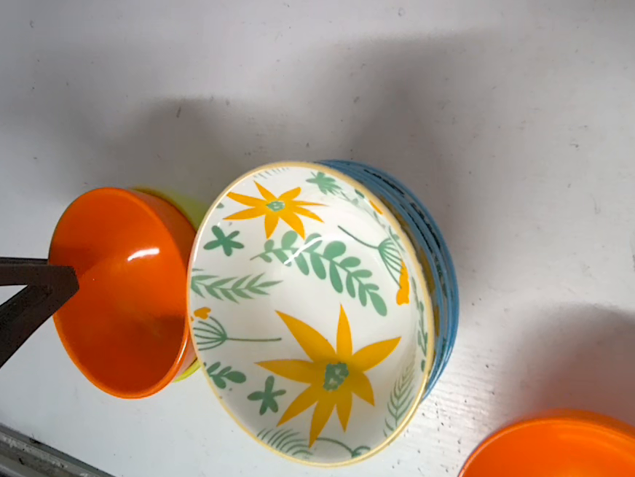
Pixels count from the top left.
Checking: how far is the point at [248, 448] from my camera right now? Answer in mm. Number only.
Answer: 352
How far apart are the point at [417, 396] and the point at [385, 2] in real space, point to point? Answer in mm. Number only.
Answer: 195
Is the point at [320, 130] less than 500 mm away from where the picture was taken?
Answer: yes
